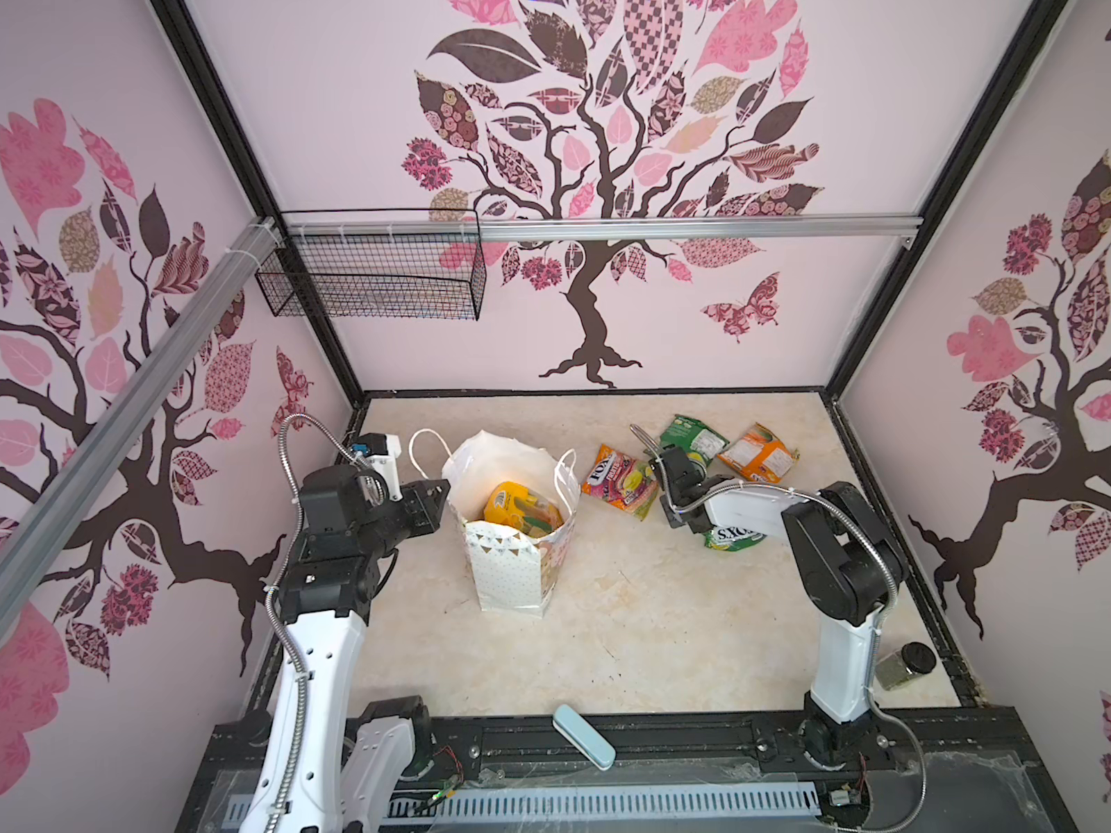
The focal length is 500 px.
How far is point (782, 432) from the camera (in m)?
1.156
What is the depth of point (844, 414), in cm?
125.3
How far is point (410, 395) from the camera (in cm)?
123.1
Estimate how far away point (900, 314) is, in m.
1.062
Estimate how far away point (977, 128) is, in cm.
80.8
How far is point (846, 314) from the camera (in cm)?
114.6
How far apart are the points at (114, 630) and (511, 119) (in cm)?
89.9
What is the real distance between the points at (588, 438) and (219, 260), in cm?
74.5
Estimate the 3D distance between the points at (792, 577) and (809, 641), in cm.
11.2
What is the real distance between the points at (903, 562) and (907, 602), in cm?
47.4
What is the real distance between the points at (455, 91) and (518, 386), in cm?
64.0
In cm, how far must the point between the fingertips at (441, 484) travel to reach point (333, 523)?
22.3
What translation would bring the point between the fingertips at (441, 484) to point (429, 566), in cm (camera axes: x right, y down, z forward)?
-7.5, 17.1, 19.6
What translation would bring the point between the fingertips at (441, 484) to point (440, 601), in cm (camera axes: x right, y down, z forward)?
-4.4, 22.3, 15.6
